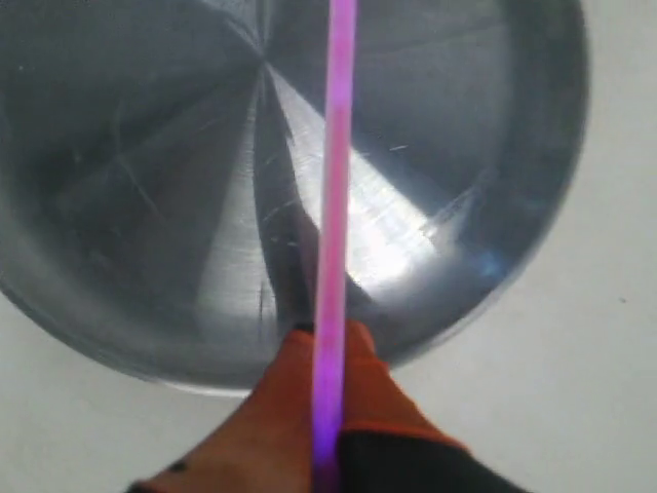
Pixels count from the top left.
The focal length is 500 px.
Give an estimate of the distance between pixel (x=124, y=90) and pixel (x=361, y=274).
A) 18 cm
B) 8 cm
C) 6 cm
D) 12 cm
D
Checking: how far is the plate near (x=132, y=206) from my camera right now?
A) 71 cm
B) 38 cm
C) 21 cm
C
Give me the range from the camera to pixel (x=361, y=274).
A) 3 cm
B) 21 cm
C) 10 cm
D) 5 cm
B
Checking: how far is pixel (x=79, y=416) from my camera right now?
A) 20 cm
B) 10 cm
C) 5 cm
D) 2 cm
A
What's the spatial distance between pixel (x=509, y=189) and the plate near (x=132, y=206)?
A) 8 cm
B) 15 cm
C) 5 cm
B
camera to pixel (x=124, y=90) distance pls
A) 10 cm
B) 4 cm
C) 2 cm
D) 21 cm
D
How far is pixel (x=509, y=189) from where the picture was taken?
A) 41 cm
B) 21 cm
B
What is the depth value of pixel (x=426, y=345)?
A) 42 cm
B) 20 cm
B
